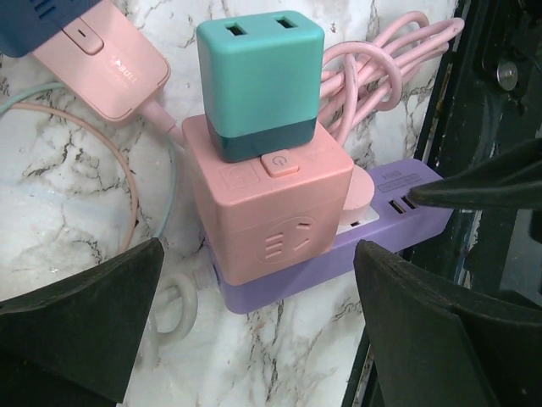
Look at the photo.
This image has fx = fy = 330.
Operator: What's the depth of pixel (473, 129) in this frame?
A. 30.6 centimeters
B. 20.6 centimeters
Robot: A
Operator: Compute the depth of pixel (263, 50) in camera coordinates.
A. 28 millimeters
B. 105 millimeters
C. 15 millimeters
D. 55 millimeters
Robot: B
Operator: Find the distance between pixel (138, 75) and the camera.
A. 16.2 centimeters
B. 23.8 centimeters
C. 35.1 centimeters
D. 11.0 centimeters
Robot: A
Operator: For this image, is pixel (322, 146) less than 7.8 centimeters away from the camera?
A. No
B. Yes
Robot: A
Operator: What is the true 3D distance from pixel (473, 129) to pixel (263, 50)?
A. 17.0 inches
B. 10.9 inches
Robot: B
